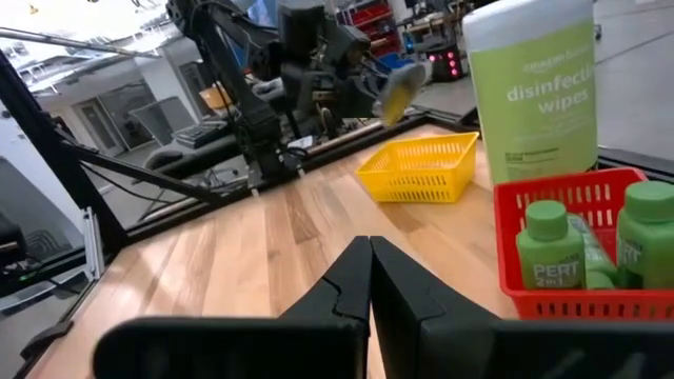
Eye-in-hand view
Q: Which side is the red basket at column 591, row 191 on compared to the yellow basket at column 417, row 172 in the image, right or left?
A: right
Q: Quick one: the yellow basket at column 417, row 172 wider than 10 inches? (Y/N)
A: N
